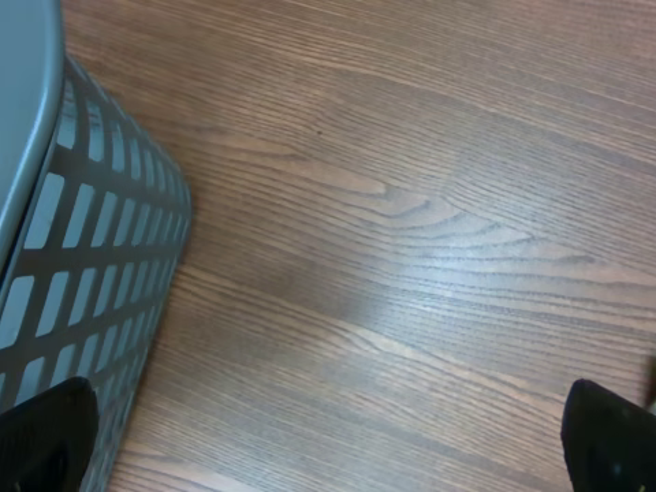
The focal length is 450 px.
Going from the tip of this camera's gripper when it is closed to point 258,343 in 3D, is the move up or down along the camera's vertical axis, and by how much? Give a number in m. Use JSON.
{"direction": "down", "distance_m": 0.051}

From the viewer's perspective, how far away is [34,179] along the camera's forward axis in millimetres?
134

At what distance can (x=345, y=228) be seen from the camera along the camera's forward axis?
38.6cm

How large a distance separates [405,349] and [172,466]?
0.23m

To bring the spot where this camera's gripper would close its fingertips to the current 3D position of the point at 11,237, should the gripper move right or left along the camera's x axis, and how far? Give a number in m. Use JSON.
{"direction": "left", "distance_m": 0.095}

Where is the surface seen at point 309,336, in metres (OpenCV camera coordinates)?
(-0.016, 0.079, 0.384)

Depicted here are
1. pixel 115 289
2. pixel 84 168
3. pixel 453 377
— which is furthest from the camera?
pixel 453 377

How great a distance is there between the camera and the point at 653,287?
1.235ft

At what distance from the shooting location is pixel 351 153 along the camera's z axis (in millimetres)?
388

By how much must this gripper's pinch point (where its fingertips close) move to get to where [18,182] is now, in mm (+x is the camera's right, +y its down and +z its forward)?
(-90, -53, 35)

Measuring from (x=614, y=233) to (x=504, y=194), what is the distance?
3.88 inches

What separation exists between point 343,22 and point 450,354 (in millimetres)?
305

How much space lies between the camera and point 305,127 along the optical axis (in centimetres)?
39.0

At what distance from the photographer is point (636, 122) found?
15.00 inches

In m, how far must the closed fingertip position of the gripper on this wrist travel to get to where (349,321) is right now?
0.29

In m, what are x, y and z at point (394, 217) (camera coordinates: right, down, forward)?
(0.057, -0.024, 0.385)

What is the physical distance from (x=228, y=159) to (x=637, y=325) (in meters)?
0.38

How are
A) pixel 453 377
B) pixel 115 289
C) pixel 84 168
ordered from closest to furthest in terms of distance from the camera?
pixel 84 168, pixel 115 289, pixel 453 377

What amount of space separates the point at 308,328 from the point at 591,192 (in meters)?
0.27

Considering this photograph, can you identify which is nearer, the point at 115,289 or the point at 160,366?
the point at 115,289

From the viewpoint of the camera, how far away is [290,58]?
15.45 inches

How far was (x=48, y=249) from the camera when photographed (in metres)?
0.17

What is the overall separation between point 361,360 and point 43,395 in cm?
32.0

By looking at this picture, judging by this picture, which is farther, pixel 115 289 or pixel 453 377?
pixel 453 377

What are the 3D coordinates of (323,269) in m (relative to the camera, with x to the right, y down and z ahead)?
(-0.004, 0.021, 0.386)

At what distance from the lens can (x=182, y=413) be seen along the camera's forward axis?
386mm
